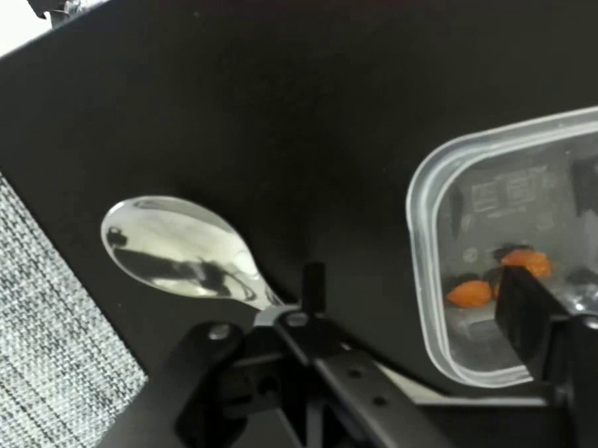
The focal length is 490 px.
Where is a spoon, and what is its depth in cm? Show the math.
Pixel: (175, 246)
Endpoints: (101, 227), (256, 266)
Apparent size = sqrt((256 - 101)^2 + (266 - 227)^2) = 160 px
Real size ≈ 5.2 cm
Depth = focal length * real size / apparent size = 490 * 5.2 / 160 = 15.9 cm
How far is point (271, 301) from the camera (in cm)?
18.0
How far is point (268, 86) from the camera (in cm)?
16.4
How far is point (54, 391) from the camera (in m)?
0.186
